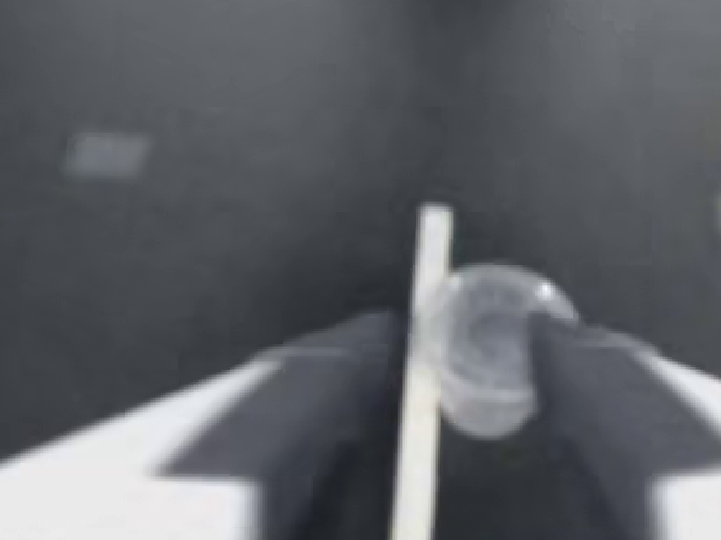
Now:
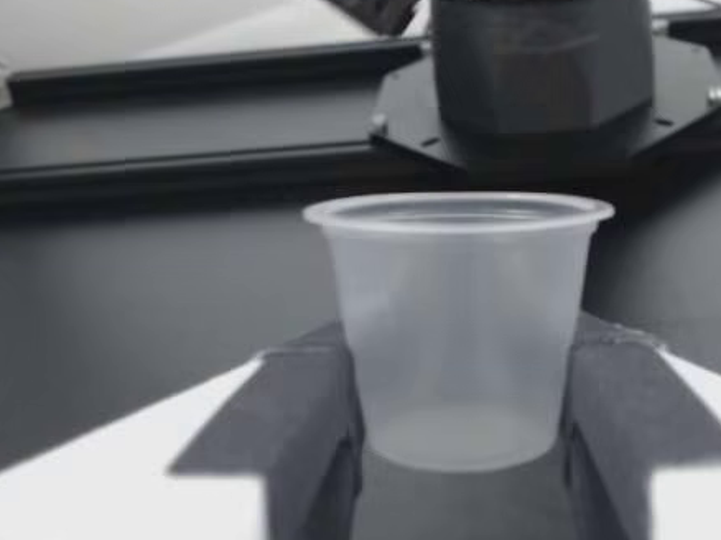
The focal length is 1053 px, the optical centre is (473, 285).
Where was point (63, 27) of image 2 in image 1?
out of view
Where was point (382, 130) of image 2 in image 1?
out of view
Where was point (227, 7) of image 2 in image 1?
out of view
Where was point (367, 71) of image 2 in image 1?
out of view
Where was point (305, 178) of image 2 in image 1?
out of view
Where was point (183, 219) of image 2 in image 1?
out of view
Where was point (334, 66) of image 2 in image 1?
out of view
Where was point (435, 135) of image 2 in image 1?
out of view
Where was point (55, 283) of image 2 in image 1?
out of view
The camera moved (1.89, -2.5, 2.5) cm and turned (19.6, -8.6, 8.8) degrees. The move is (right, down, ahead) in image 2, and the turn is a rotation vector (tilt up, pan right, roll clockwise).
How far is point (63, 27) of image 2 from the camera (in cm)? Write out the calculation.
In image 1: out of view, so can't triangulate
Depth by eye ≈ 88.9 cm
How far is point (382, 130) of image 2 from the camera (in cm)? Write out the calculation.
In image 1: out of view, so can't triangulate
Depth by eye ≈ 61.5 cm
